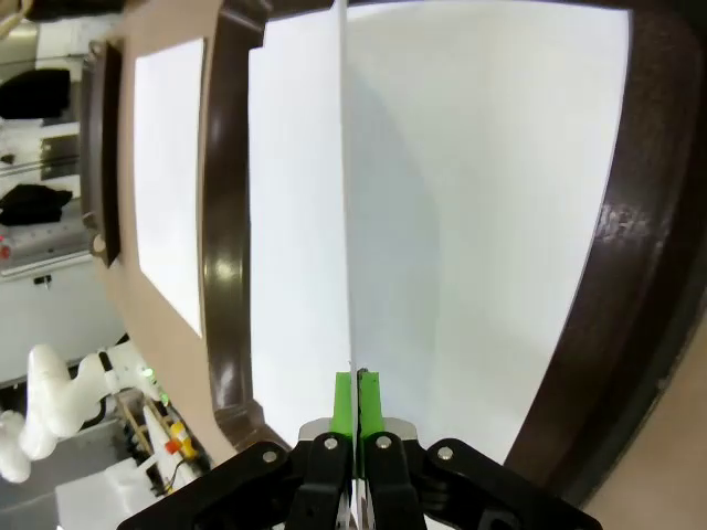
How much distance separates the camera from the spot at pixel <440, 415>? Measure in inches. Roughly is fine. ~7 inches
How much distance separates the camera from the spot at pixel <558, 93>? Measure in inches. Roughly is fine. ~5 inches
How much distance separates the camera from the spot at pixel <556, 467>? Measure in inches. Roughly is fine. ~6 inches
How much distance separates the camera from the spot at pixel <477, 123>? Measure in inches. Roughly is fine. ~6 inches
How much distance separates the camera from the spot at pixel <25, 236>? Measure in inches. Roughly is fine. ~125 inches
